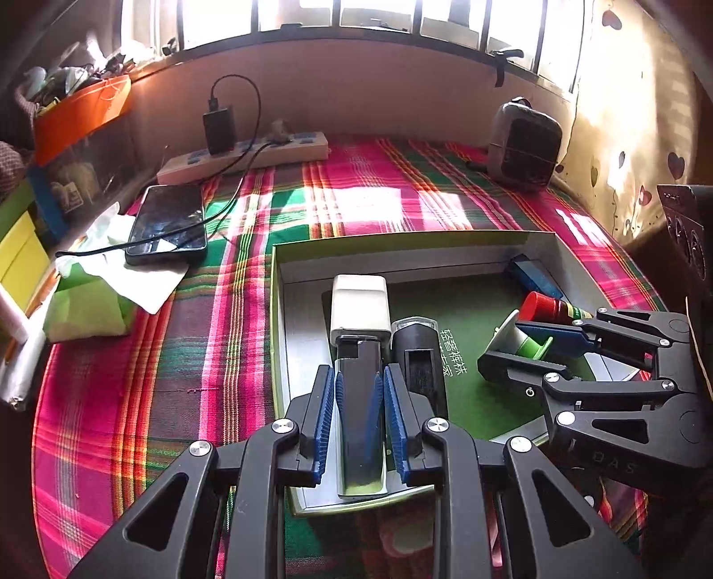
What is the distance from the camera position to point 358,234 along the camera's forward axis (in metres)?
0.23

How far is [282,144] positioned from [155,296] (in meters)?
0.28

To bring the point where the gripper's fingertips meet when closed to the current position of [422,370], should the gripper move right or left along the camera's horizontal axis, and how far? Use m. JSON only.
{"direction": "right", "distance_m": 0.032}

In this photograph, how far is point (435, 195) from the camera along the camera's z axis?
29.5cm

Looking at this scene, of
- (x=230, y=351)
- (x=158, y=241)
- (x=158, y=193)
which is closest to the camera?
(x=230, y=351)

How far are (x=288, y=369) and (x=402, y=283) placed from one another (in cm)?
9.9

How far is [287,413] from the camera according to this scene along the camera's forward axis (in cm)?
8.6

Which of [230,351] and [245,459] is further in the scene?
[230,351]

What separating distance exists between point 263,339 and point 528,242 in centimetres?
22.5

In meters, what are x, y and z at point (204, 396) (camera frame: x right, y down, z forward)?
(-0.086, 0.053, 0.133)

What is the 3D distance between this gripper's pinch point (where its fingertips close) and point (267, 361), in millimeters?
55

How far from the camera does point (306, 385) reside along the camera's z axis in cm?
14.0

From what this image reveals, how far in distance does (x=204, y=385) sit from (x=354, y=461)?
96mm

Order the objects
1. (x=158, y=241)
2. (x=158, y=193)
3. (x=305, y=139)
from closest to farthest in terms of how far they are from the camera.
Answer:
(x=158, y=241) < (x=158, y=193) < (x=305, y=139)

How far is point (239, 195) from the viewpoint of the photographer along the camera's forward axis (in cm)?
27.6

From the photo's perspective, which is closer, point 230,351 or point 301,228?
point 230,351

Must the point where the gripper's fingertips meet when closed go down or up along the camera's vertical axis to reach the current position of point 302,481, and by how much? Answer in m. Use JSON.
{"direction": "down", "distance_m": 0.017}

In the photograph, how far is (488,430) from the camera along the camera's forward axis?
12.6 centimetres

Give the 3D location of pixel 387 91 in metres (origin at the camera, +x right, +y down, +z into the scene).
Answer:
(0.056, -0.375, 0.378)

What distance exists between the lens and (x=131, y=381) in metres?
0.13

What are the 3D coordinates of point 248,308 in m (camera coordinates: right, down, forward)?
(-0.072, 0.004, 0.174)

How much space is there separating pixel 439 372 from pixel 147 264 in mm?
221

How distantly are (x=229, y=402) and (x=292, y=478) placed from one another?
8.4 centimetres

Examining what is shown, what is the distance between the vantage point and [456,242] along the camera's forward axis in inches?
7.41

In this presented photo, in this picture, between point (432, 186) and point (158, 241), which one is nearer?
point (158, 241)

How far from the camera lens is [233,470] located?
63 mm

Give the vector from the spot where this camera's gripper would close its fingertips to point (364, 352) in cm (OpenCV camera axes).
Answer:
(0.4, -1.1, 0.0)
